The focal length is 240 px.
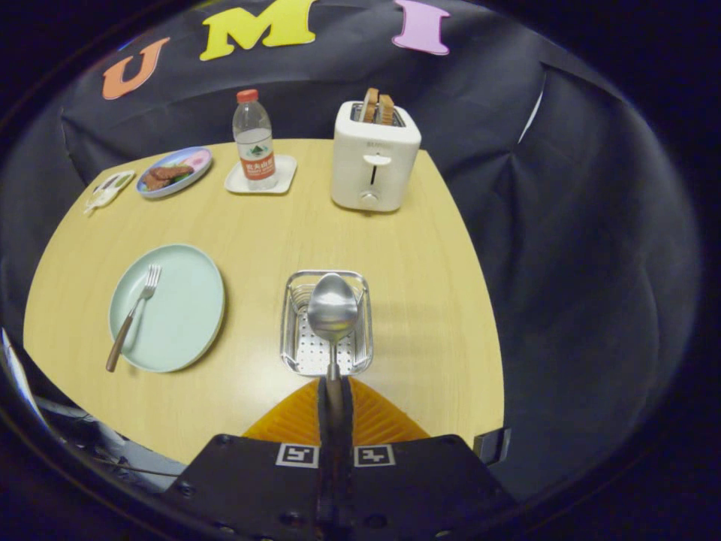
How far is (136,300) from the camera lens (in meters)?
0.245

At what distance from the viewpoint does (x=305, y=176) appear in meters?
0.452

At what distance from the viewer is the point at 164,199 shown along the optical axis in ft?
1.231

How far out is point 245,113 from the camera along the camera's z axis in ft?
0.823

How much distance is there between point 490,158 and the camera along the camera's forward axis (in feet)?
2.129

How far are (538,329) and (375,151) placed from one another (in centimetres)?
72.5

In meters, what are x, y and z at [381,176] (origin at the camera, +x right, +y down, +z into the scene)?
(0.033, -0.157, 0.327)

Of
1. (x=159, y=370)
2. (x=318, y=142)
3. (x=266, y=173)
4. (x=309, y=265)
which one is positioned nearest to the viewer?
(x=159, y=370)

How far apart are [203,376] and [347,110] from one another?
0.505 m

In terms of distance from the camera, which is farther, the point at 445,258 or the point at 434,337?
the point at 445,258

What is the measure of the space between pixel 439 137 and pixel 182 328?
826 millimetres

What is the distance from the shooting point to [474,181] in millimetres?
734

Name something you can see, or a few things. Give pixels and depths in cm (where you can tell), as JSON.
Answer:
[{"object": "water bottle", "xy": [254, 140]}, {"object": "white toaster", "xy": [375, 159], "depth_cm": 28.8}, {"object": "small packet", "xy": [108, 189]}, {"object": "small tray", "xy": [282, 176], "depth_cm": 43.3}]

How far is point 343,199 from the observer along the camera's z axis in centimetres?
38.4

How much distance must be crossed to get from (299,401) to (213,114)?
82.3 cm

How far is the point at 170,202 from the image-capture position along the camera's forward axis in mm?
372

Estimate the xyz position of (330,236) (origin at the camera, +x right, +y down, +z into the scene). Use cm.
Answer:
(-4.6, -6.2, 37.5)

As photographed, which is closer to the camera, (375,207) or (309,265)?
(309,265)
